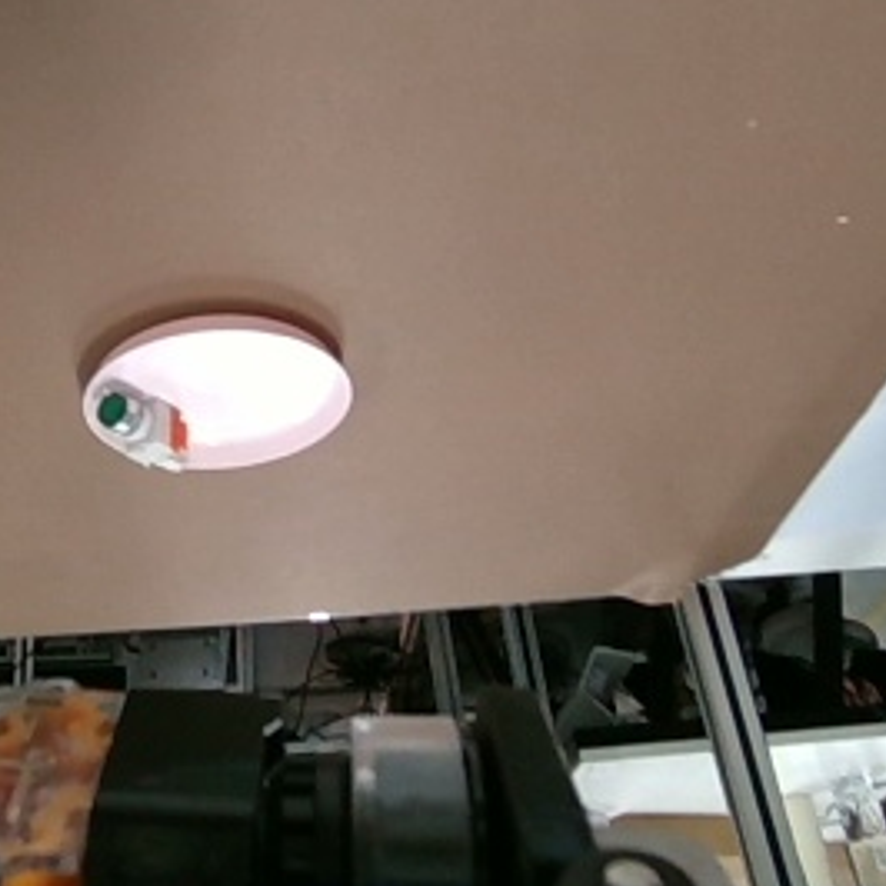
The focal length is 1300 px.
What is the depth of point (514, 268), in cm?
80.7
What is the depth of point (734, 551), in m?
1.210
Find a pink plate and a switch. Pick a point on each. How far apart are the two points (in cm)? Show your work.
Pink plate: at (234, 384), depth ≈ 86.6 cm
Switch: at (144, 428), depth ≈ 88.4 cm
Gap in the image plane ≈ 6.9 cm
Depth gap = 88.4 - 86.6 = 1.8 cm
Straight-line distance = √(gap in the image plane² + depth gap²) = √(6.9² + 1.8²) = 7.1 cm
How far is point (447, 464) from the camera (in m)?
1.020
